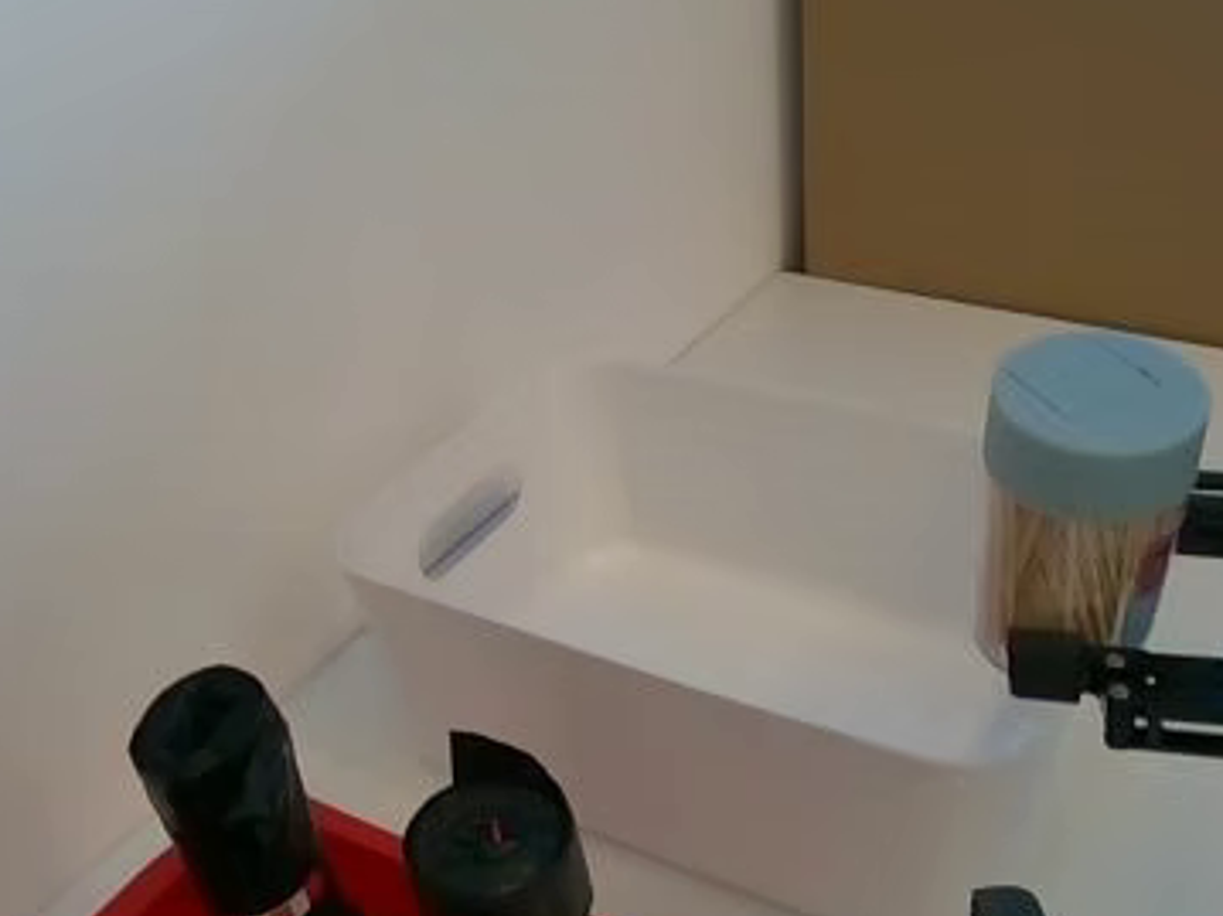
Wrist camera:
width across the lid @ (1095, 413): 4.8 cm
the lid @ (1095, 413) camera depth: 31.3 cm
